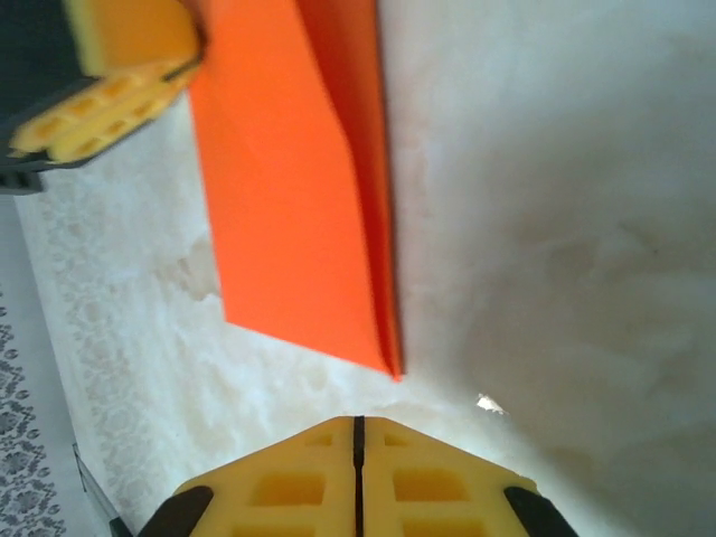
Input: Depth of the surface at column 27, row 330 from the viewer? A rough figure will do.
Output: 0.60 m
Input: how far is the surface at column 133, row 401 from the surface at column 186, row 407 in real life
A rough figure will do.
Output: 0.11 m
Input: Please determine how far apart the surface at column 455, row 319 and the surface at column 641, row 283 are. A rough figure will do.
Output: 0.04 m
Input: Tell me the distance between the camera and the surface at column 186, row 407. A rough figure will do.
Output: 0.24 m
